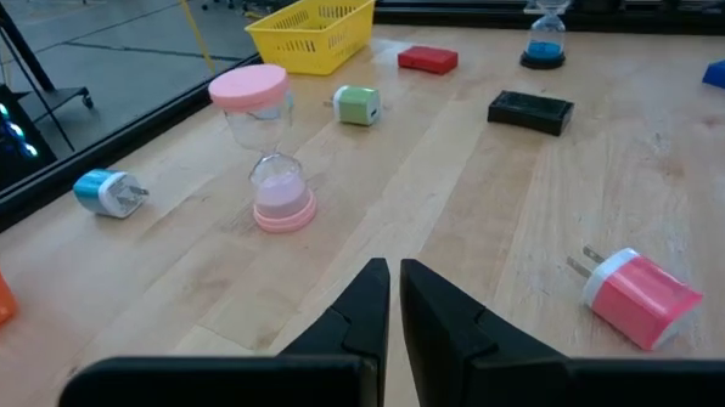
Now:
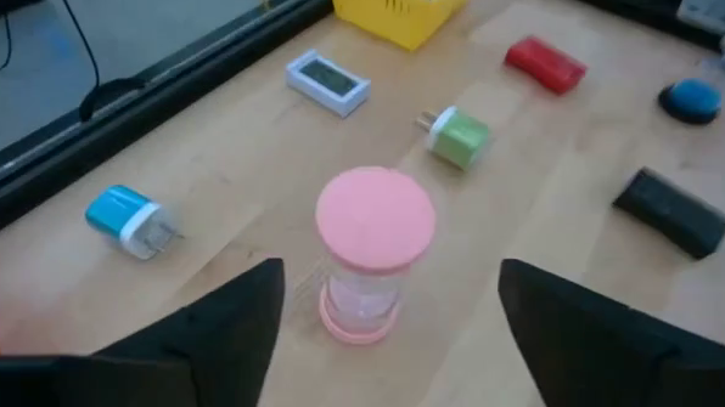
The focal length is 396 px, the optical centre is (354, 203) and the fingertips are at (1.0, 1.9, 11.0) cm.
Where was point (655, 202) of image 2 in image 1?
[512, 105]
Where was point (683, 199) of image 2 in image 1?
[532, 97]
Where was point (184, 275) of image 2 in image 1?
[152, 221]
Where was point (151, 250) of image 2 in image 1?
[126, 210]
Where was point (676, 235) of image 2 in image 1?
[535, 123]
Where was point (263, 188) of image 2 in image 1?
[213, 166]
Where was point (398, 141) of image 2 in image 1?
[317, 124]
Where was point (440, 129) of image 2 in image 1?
[338, 99]
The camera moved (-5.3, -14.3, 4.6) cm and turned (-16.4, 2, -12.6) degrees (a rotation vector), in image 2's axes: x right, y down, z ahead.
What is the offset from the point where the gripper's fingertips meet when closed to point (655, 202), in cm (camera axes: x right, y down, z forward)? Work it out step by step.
Same point in image 1: (512, 105)
Lens distortion: small
Without the rotation = (512, 105) rotated by (16.4, -2, 12.6) degrees = (544, 17)
Parallax in y = 17 − 202 = -185 px
Pixels from centre = 17 − 203 = -186 px
Depth = (focal length × move down − pixels from centre × move ahead) / parallax = (396 × (-14.3) − (-186) × 4.6) / (-185) = (-5662.8 − (-855.6)) / (-185) = -4807.2 / (-185) = 26.0 cm
Right of the camera ≈ 20.0 cm
Down from the camera ≈ -0.1 cm
From the fingertips = (right, down, depth) − fingertips = (20.0, -0.1, 26.0) − (1.0, 1.9, 11.0) = (19.0, -2.0, 15.0) cm
Between the fingers? no
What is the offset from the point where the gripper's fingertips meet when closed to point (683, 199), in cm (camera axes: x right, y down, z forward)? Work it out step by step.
Same point in image 1: (532, 97)
Lens distortion: small
Without the rotation = (532, 97) rotated by (16.4, -2, 12.6) degrees = (568, 13)
Parallax in y = 13 − 199 = -186 px
Pixels from centre = 13 − 203 = -190 px
Depth = (focal length × move down − pixels from centre × move ahead) / parallax = (396 × (-14.3) − (-190) × 4.6) / (-186) = (-5662.8 − (-874)) / (-186) = -4788.8 / (-186) = 25.7 cm
Right of the camera ≈ 21.6 cm
Down from the camera ≈ -0.3 cm
From the fingertips = (right, down, depth) − fingertips = (21.6, -0.3, 25.7) − (1.0, 1.9, 11.0) = (20.6, -2.2, 14.7) cm
Between the fingers? no
